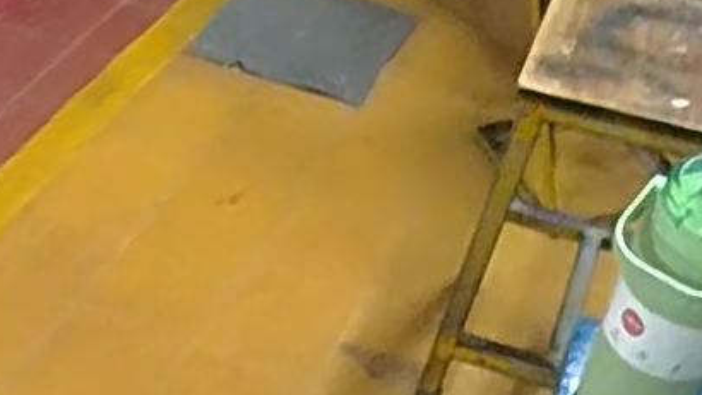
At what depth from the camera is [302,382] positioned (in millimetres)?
1625

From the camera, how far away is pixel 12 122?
203.3cm

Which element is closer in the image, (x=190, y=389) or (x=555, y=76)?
(x=555, y=76)

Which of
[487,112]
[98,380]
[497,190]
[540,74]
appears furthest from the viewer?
[487,112]

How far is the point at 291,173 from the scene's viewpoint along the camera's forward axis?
78.26 inches

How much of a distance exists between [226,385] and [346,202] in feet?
1.47

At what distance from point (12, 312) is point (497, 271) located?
0.79 metres

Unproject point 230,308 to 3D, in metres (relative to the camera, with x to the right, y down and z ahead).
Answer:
(-0.196, 0.180, 1.731)

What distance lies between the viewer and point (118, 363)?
64.10 inches

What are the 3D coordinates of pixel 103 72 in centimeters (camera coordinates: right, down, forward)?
(-50.1, -25.3, 214.6)

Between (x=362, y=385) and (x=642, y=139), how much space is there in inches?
24.63

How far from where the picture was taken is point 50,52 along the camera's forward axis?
221.7 centimetres

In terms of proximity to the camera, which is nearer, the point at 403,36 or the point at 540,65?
the point at 540,65

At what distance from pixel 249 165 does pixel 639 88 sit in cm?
94.9

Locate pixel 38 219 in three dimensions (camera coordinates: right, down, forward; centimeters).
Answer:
(-54.6, 3.9, 184.2)

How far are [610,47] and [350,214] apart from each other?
0.75 metres

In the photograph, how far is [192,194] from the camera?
190.7 cm

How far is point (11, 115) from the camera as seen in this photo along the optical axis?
203.6cm

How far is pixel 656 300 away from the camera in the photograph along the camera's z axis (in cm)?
83.5

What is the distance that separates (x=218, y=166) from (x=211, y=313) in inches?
13.84

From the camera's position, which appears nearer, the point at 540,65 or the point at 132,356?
the point at 540,65

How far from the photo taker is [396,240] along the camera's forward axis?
1842 mm

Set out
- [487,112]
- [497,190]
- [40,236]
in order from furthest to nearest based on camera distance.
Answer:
1. [487,112]
2. [40,236]
3. [497,190]
